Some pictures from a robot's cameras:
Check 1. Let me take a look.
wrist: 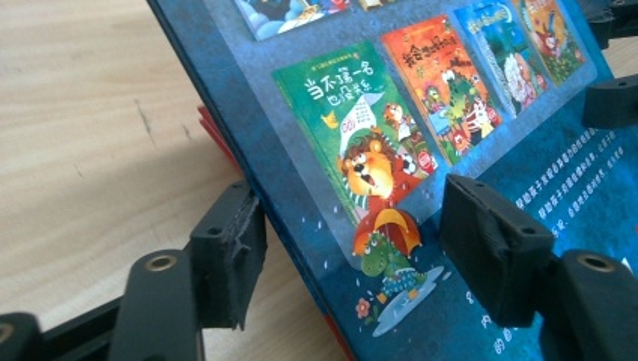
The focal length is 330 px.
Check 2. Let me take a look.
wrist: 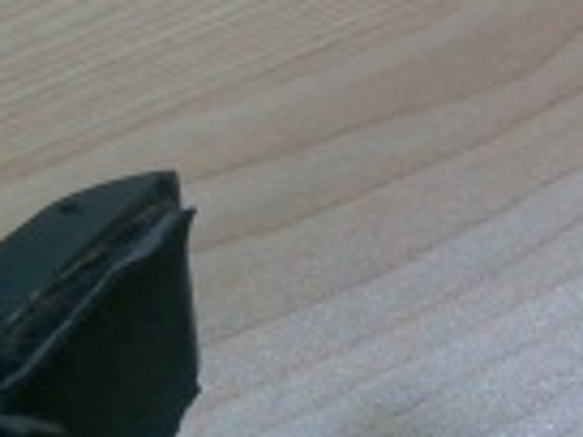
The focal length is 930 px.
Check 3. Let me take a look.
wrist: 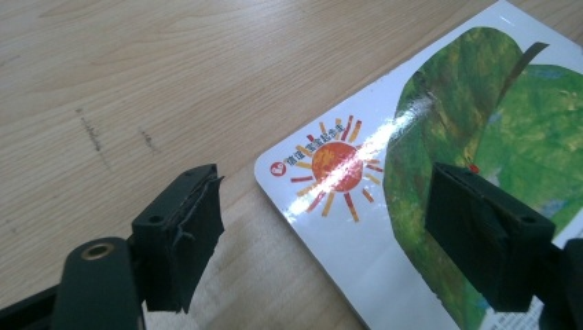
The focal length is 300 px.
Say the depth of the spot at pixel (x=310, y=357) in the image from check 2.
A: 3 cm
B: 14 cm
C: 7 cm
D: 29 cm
B
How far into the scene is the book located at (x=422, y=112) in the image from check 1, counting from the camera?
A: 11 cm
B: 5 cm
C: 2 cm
A
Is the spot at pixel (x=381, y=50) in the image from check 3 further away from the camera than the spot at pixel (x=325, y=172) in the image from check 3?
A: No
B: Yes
B
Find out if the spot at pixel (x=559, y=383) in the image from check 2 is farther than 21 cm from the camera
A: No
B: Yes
A
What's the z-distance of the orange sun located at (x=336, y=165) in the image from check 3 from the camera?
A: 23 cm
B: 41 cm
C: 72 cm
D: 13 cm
D
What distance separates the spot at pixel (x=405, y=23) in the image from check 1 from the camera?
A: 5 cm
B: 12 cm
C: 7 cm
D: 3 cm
B
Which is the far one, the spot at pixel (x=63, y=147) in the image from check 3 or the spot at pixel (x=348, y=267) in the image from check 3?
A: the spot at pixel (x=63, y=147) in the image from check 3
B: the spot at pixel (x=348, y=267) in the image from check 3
A
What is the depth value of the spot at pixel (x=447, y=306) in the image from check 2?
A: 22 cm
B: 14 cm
B
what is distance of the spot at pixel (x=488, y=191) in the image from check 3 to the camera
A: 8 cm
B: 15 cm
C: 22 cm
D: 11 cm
A
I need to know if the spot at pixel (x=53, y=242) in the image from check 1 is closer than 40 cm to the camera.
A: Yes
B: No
A
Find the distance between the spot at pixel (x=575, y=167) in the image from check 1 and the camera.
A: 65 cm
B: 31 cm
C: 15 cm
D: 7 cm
C
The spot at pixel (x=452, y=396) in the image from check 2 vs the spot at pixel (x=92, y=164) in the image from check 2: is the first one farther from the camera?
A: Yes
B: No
B
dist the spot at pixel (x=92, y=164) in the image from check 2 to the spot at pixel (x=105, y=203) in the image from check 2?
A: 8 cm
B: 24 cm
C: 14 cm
A
